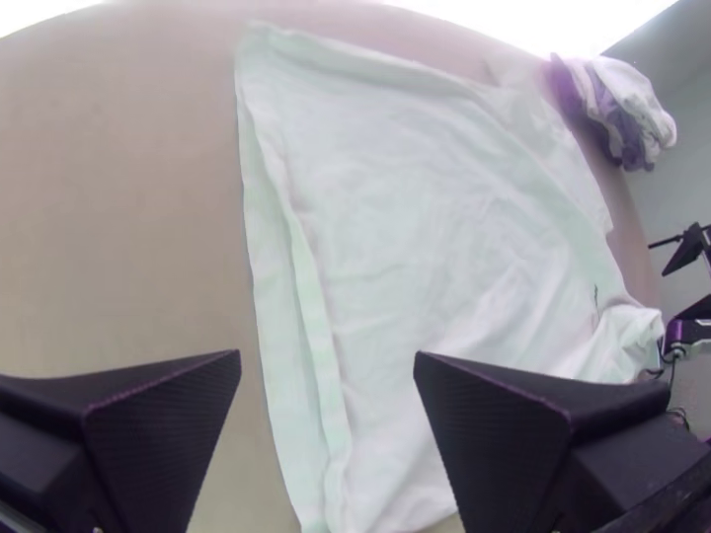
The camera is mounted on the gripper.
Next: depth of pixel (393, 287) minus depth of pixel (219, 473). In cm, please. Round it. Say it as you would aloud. Nine centimetres
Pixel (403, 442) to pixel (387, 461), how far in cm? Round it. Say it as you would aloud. Two centimetres
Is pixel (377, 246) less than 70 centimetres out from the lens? Yes
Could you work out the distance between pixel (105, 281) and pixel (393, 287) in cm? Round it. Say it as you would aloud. Twenty-two centimetres
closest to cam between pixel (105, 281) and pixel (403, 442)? Pixel (105, 281)
